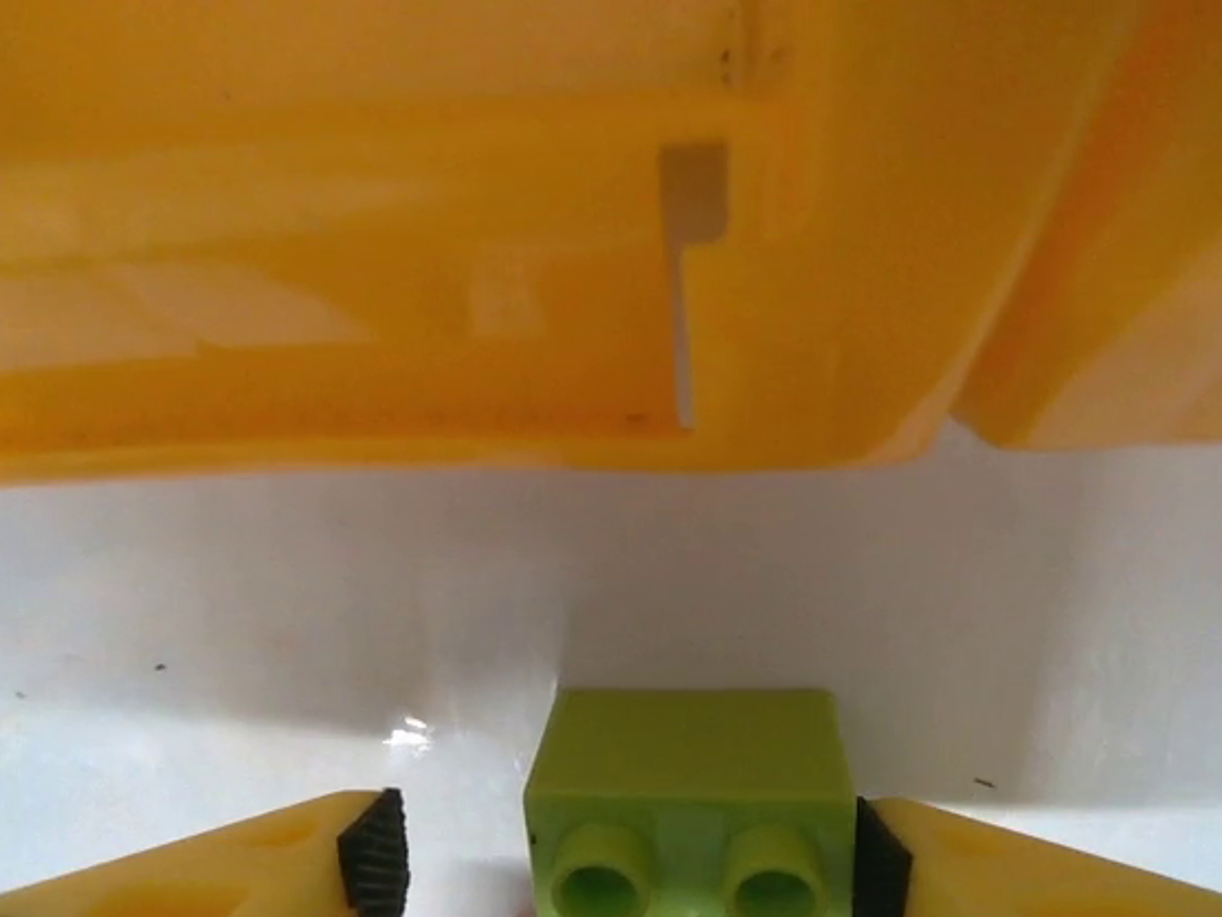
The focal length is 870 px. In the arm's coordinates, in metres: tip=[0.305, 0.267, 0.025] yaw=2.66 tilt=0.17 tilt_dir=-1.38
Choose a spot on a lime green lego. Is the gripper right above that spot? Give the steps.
Lime green lego: pixel (691, 814)
Spot straight below the gripper: (628, 836)
Gap right in the picture ≈ 0.007 m
Gap up in the picture ≈ 0.010 m
Picture right, in the arm's axes = (cos(yaw), sin(yaw)) = (cos(2.66), sin(2.66)) = (-0.886, 0.463)
Picture up, in the arm's axes = (-sin(yaw), cos(yaw)) = (-0.463, -0.886)
Move = gap right · picture right + gap up · picture up = 0.007 · (-0.886, 0.463) + 0.010 · (-0.463, -0.886) = (-0.011, -0.006) m
New position = tip + move = (0.305, 0.267) + (-0.011, -0.006) = (0.294, 0.261) m
Distance to move = √((-0.011)² + (-0.006)²) = 0.013 m
Lined up (within 0.02 m)? 0.013 < 0.02, so yes
